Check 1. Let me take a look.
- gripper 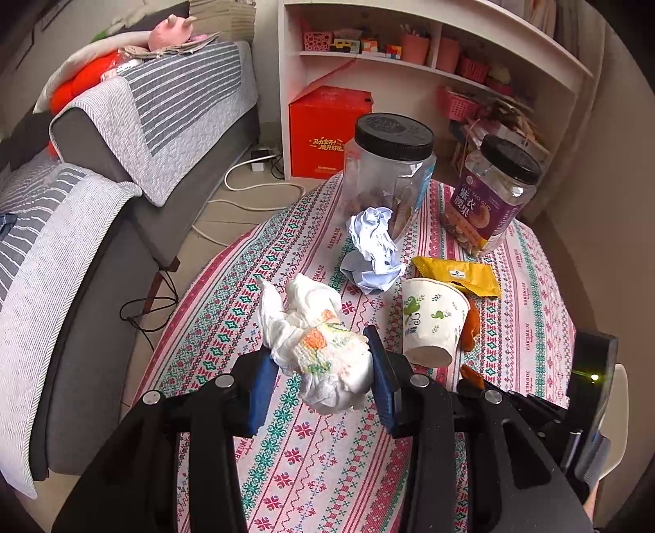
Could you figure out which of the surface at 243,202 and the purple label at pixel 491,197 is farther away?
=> the surface at 243,202
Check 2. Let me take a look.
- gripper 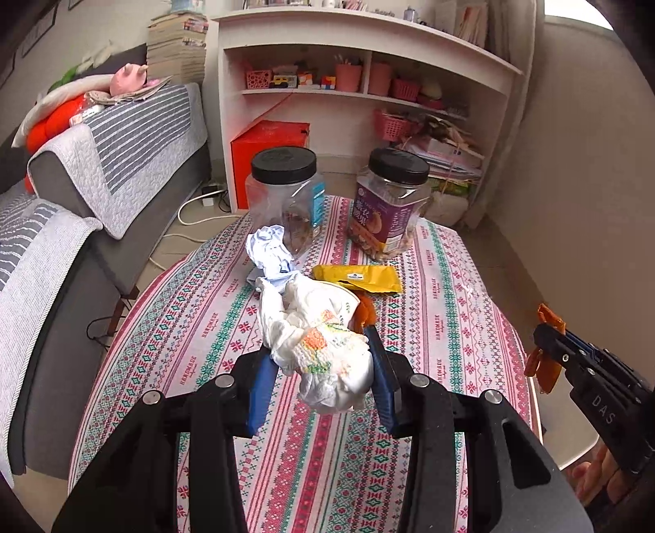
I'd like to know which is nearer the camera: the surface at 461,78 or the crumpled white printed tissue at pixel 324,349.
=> the crumpled white printed tissue at pixel 324,349
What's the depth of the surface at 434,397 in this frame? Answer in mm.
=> 64mm
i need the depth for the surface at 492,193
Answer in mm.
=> 814mm
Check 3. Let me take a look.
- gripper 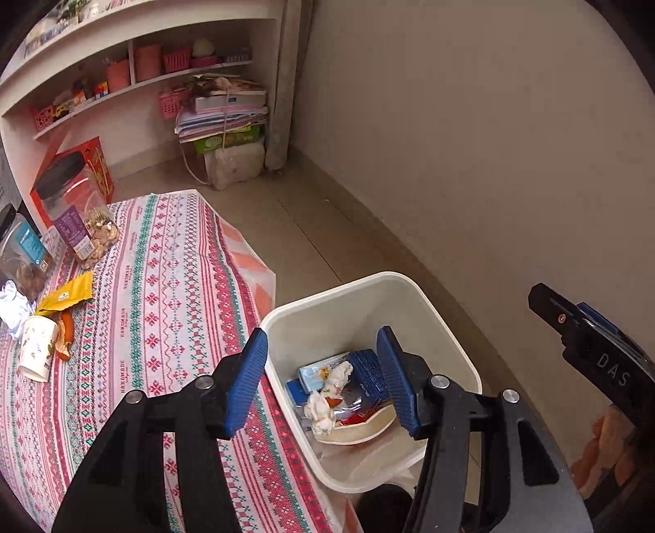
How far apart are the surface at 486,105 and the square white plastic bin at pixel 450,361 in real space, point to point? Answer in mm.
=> 450mm
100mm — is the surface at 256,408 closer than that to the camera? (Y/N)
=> N
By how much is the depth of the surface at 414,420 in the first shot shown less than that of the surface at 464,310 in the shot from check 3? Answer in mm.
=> 470mm
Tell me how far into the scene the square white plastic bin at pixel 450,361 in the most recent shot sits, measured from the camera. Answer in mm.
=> 286mm
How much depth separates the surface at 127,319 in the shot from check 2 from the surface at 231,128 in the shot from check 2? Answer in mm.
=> 443mm
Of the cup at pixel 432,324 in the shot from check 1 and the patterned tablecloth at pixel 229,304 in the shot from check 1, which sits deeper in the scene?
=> the patterned tablecloth
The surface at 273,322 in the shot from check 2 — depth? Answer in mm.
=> 104mm
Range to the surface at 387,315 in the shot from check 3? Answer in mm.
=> 383mm
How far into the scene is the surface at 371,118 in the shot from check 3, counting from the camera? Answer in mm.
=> 576mm
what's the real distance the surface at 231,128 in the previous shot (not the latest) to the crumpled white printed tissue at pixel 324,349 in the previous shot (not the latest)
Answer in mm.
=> 893mm
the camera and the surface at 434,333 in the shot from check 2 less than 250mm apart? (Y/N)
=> N
